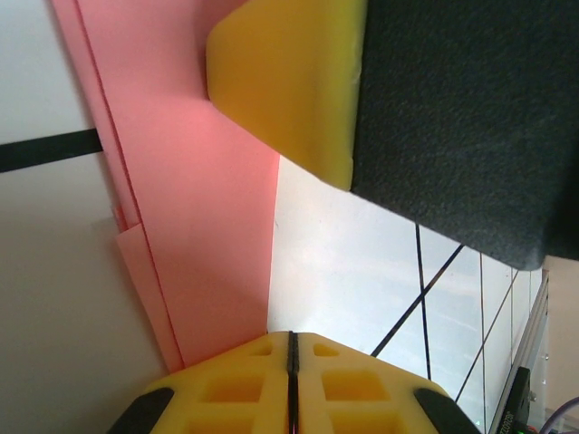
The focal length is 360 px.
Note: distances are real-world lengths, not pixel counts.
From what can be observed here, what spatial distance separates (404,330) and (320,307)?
0.225 feet

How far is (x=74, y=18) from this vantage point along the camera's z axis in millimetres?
58

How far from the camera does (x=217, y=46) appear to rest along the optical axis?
0.227 ft

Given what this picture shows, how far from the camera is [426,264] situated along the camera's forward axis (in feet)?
0.580

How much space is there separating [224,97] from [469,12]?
0.145 feet

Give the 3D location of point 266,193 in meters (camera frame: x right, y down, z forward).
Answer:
(-0.006, -0.006, 0.093)

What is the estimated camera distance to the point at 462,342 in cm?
23.2

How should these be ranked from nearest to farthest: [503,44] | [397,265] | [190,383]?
1. [503,44]
2. [190,383]
3. [397,265]

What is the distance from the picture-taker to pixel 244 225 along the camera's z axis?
0.289ft

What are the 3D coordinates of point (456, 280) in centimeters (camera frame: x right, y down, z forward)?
(10.0, 3.8, 21.4)

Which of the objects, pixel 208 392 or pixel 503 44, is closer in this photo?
pixel 503 44

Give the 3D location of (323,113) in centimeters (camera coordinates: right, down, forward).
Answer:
(0.5, -1.5, 5.3)

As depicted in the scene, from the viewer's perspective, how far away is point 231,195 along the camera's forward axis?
84mm

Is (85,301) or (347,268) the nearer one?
(85,301)

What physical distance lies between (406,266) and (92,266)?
13.1 cm

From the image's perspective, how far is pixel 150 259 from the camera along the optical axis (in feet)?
0.233

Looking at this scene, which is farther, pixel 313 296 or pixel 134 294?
pixel 313 296

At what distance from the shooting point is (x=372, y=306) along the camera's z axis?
13.9 centimetres

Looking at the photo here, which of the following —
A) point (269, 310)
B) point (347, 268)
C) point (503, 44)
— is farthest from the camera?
point (347, 268)

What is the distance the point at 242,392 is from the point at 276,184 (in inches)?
1.99

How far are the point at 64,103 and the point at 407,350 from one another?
0.164 metres

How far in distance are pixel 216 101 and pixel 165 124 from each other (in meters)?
0.011

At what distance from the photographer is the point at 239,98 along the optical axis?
67 mm
